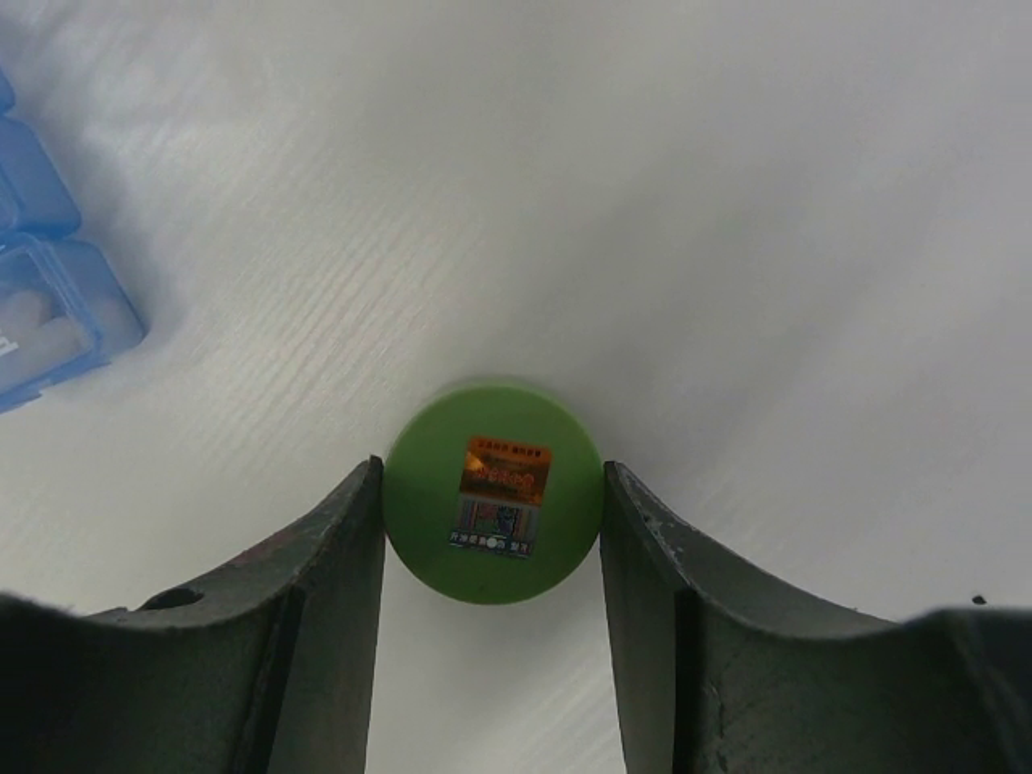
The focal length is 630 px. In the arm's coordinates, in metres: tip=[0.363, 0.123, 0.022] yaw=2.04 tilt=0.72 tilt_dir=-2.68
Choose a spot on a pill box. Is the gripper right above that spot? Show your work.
Pill box: at (70, 318)
Going straight down, the gripper lands at: (499, 478)
Offset right in the picture ≈ -0.089 m
Offset up in the picture ≈ 0.037 m
Picture right, in the arm's axes = (cos(yaw), sin(yaw)) = (cos(2.04), sin(2.04)) = (-0.452, 0.892)
Picture up, in the arm's axes = (-sin(yaw), cos(yaw)) = (-0.892, -0.452)
Move = offset right × picture right + offset up × picture up = -0.089 × (-0.452, 0.892) + 0.037 × (-0.892, -0.452) = (0.007, -0.096) m
New position = tip + move = (0.363, 0.123) + (0.007, -0.096) = (0.370, 0.027) m
Distance to move = √(0.007² + (-0.096)²) = 0.096 m
Lined up (within 0.02 m)? 0.096 ≥ 0.02, so no
